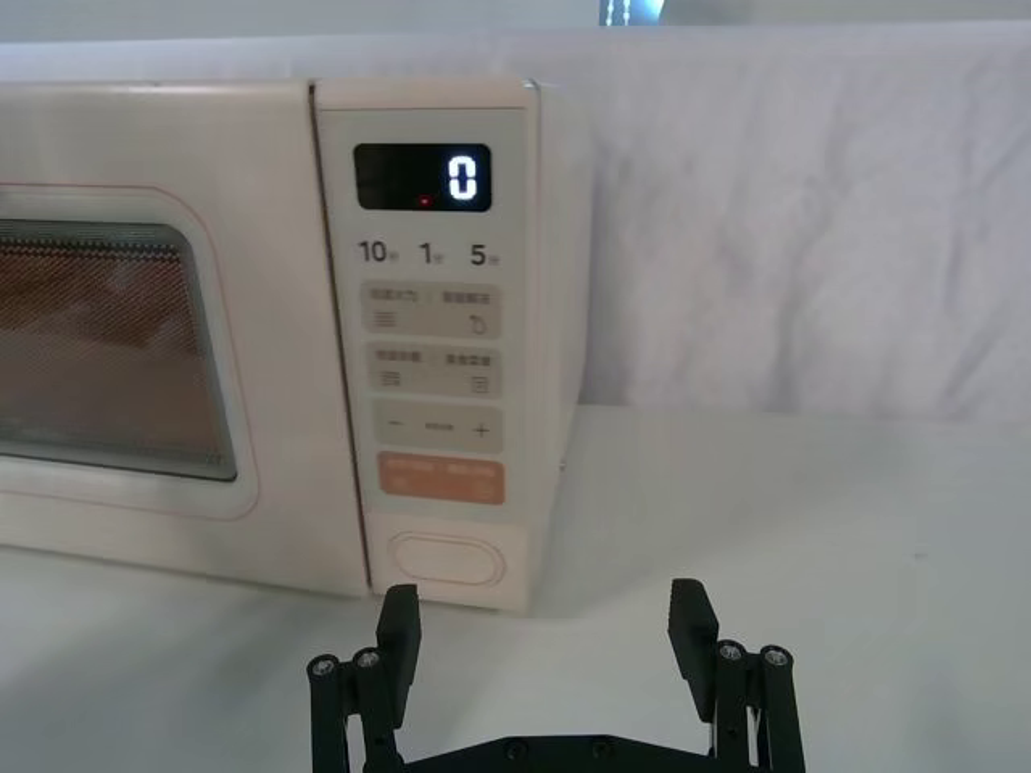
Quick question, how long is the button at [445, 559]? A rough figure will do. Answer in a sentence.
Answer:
It measures roughly 54 mm.
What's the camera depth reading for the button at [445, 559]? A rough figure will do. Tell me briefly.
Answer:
Roughly 306 mm from the viewpoint.
